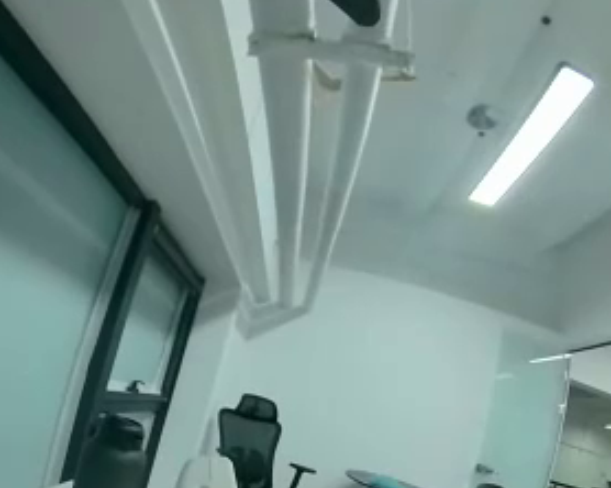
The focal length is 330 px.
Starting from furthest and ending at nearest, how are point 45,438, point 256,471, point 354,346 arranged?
point 354,346, point 256,471, point 45,438

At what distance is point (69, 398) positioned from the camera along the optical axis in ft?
3.043

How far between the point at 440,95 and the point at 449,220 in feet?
5.049

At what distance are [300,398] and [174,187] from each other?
7.255 ft

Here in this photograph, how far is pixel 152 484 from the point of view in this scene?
5.018 ft

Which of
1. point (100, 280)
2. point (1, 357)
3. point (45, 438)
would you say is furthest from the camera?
point (100, 280)

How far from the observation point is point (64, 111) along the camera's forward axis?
2.784ft

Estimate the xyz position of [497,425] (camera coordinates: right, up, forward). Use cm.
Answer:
(193.9, -152.8, 284.4)

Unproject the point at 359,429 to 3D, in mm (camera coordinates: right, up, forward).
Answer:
(552, -1562, 2681)

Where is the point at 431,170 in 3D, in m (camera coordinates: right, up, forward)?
(1.096, 0.663, 3.126)

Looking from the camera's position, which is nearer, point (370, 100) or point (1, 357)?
point (1, 357)

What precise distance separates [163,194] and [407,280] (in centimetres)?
261.7

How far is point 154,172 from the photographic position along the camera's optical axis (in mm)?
1197

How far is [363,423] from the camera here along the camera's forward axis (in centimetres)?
271.1

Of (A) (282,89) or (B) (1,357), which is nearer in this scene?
(B) (1,357)

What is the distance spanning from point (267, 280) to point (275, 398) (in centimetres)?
106.5

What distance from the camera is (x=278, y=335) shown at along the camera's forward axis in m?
3.018

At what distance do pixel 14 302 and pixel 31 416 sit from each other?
0.425 metres

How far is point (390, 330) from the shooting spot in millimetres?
3125

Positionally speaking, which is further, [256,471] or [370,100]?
[256,471]

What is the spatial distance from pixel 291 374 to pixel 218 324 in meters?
1.108

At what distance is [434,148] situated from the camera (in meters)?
2.901

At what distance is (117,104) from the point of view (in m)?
0.899
